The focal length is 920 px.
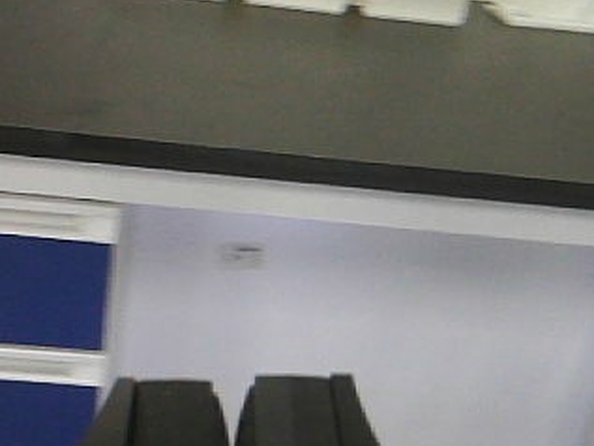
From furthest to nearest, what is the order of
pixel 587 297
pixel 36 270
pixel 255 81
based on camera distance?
pixel 587 297 → pixel 255 81 → pixel 36 270

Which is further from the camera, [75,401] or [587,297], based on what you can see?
[587,297]

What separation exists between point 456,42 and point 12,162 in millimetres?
623

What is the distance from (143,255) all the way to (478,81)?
1.504 ft

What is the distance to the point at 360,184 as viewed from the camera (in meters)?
0.733

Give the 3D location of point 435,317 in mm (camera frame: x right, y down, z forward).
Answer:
(179, 123, 1228)

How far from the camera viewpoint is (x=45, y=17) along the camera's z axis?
98.2 cm

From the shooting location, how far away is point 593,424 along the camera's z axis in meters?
1.315

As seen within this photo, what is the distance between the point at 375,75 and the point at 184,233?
0.329 meters

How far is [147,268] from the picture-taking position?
3.783 feet

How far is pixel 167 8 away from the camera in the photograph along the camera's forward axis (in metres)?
1.095

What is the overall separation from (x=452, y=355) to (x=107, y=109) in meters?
0.674

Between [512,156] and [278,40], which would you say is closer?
[512,156]

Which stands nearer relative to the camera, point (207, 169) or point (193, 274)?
point (207, 169)

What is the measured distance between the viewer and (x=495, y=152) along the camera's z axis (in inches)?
30.56

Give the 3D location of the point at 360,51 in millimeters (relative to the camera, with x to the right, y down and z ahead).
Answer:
(70, -191, 1036)

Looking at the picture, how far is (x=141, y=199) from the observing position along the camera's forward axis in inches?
28.92

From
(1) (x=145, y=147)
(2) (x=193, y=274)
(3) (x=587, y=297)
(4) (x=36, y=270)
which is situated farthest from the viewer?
(3) (x=587, y=297)

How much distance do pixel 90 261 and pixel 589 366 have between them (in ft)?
2.579

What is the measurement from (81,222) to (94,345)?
0.119m

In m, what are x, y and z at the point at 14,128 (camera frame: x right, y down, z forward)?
(-0.215, -0.072, 0.692)

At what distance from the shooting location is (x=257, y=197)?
2.410ft

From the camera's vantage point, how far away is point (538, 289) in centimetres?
122.7
